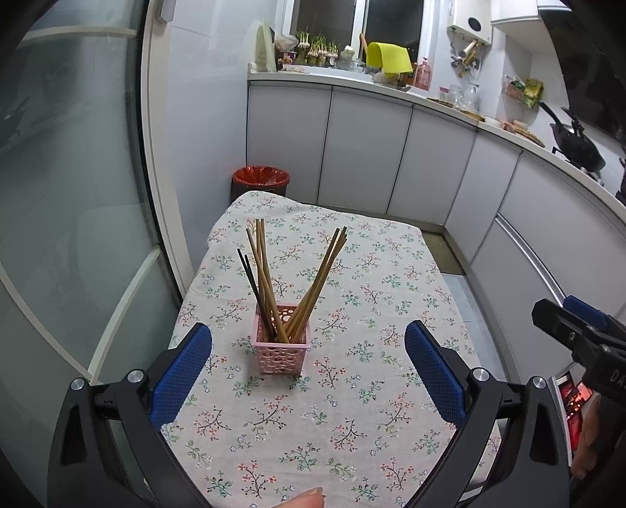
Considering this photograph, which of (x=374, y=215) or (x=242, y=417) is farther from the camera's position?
(x=374, y=215)

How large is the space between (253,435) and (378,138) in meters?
1.222

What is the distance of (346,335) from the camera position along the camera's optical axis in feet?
1.419

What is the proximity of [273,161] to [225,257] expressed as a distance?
2.605 ft

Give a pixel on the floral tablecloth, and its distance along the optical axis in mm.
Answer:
[352, 391], 344 mm

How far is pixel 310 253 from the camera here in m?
0.601

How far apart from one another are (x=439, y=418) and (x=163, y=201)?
596mm

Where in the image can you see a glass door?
(71, 195)

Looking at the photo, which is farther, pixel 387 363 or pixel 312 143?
pixel 312 143

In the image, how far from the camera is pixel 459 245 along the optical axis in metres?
1.151

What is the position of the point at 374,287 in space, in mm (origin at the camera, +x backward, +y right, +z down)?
(-536, 150, 67)

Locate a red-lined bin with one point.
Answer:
[261, 181]

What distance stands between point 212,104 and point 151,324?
711 millimetres

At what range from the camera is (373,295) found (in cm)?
51.8

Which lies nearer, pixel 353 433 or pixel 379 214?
pixel 353 433

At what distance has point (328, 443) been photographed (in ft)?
0.892

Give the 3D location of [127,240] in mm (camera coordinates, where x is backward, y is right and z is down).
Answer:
(-285, -270, -27)

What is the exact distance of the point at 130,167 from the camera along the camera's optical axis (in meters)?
0.259

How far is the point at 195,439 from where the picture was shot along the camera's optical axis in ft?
0.802

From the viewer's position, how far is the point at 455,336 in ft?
1.419

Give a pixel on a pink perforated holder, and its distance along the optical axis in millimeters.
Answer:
(281,349), 305 millimeters
